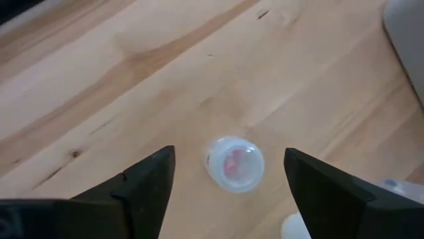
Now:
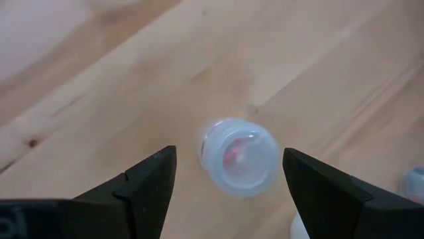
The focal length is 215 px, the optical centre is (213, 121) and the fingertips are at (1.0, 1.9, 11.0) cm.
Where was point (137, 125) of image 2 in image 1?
[156, 141]
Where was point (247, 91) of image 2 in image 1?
[244, 114]
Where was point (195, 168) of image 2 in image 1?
[201, 175]
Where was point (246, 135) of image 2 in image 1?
[240, 148]
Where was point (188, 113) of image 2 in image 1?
[196, 132]
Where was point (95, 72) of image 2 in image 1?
[124, 100]
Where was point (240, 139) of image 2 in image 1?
[236, 151]
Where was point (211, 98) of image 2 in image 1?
[215, 120]
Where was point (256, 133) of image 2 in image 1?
[248, 147]
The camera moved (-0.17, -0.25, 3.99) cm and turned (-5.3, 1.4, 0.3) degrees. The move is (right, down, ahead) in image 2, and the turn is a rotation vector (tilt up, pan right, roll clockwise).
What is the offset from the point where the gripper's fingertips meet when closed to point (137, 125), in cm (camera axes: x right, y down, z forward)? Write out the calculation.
In image 1: (156, 141)
Lens distortion: small
With the camera's turn undone = (156, 141) rotated by (5.3, -1.4, -0.3) degrees = (151, 121)
Parallax in x = 151 - 137 = 14 px
Pixels from centre = 151 - 213 = -62 px
Depth = (focal length × move right - pixels from centre × move ahead) / parallax = (215 × (-0.17) - (-62) × 3.99) / 14 = (-36.55 - (-247.38)) / 14 = 210.83 / 14 = 15.1 cm
Right of the camera = (x - centre x) × depth / focal length = (137 - 213) × 15.1 / 215 = -5.3 cm
Down from the camera = (y - centre y) × depth / focal length = (125 - 121) × 15.1 / 215 = 0.3 cm
Offset = (right, down, depth) - fingertips = (-5.3, 0.3, 15.1) - (1.0, 1.9, 11.0) = (-6.3, -1.6, 4.1) cm
Between the fingers? no
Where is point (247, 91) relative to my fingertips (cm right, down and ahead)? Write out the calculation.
In image 1: (244, 114)
Lens distortion: small
With the camera's turn undone = (244, 114) rotated by (5.3, -1.4, -0.3) degrees = (239, 94)
Parallax in x = 239 - 247 = -8 px, too small to triangulate
Depth ≈ 16.2 cm
Right of the camera = (x - centre x) × depth / focal length = (247 - 213) × 16.2 / 215 = 2.6 cm
Down from the camera = (y - centre y) × depth / focal length = (91 - 121) × 16.2 / 215 = -2.3 cm
Offset = (right, down, depth) - fingertips = (2.6, -2.3, 16.2) - (1.0, 1.9, 11.0) = (1.6, -4.2, 5.2) cm
Between the fingers? no
